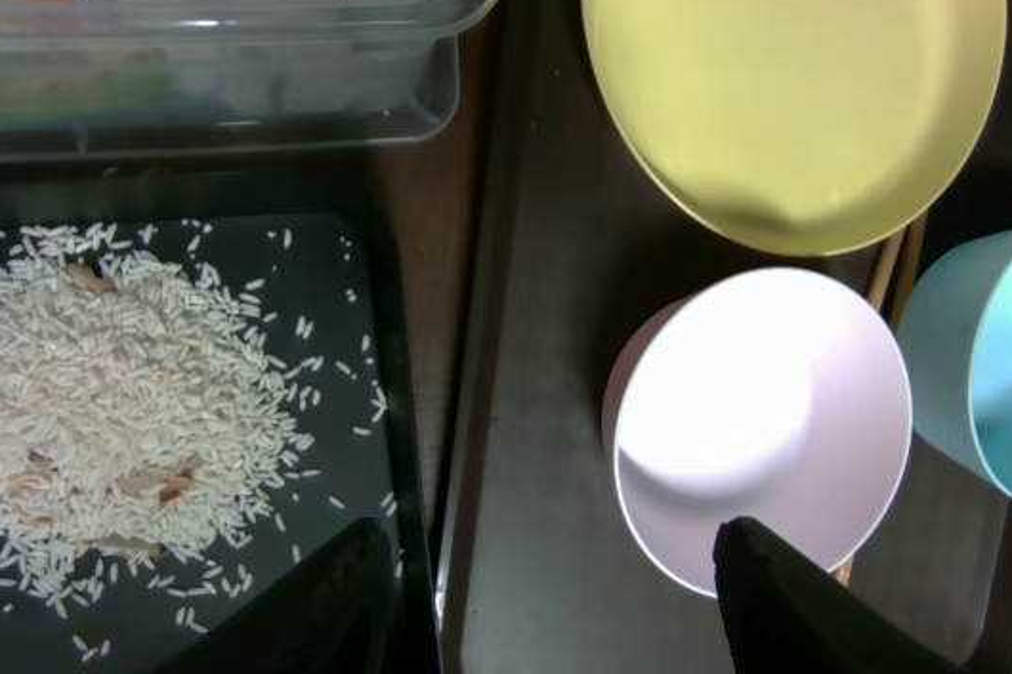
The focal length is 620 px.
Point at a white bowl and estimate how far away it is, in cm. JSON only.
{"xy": [757, 409], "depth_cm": 27.1}
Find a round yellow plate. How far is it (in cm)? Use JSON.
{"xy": [799, 94], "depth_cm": 25.8}
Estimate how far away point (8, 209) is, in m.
0.193
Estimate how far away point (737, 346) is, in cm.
26.5
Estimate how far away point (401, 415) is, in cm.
23.2
